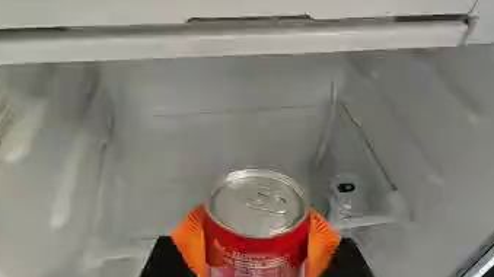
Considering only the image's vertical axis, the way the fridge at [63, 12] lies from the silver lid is up.
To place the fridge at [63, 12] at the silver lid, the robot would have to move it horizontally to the right in the image.
